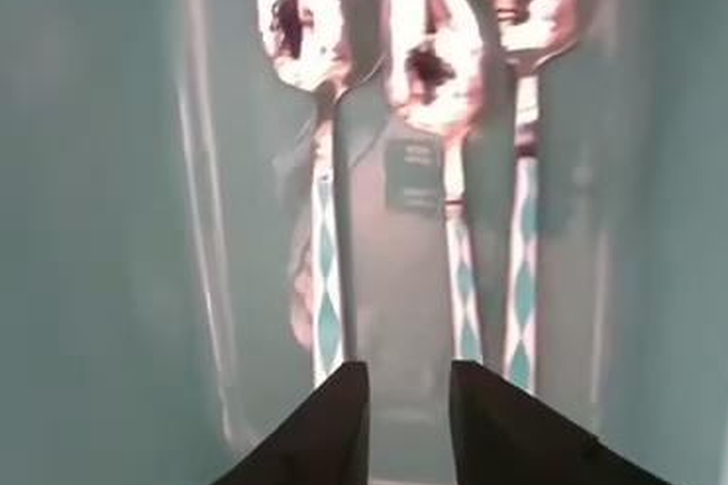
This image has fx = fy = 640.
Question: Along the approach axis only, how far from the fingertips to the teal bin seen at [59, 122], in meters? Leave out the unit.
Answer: 0.087

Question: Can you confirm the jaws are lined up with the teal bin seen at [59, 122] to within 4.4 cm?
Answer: No

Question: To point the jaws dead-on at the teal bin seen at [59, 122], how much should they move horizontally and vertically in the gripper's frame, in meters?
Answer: 0.092 to the left; 0.035 up

